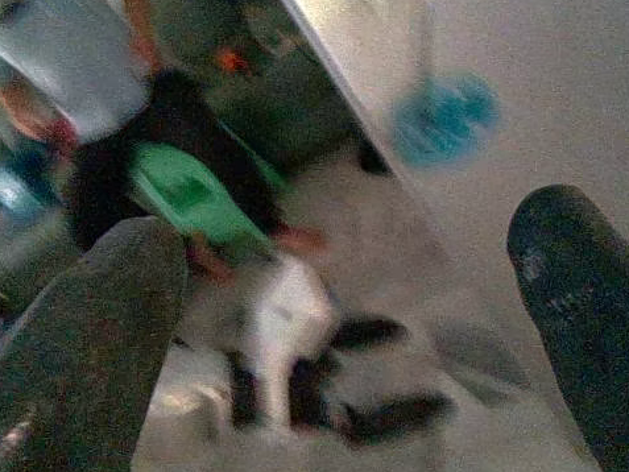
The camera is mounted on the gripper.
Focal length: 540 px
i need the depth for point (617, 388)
71 mm or so.

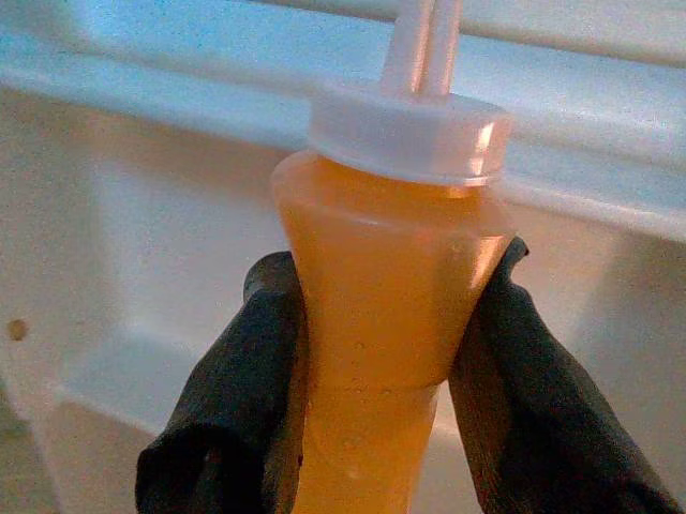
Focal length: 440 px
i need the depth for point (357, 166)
64 mm or so.

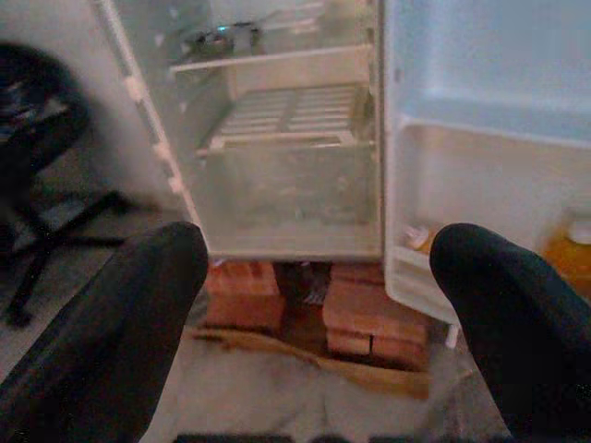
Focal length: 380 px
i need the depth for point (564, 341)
60 mm or so.

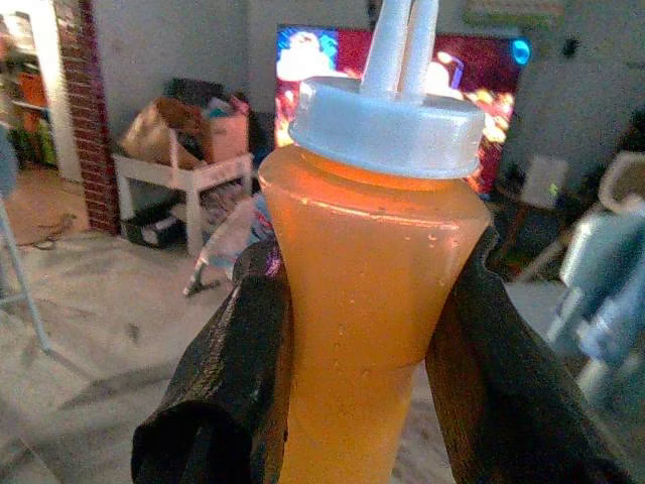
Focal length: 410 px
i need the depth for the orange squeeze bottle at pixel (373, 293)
69 mm or so.

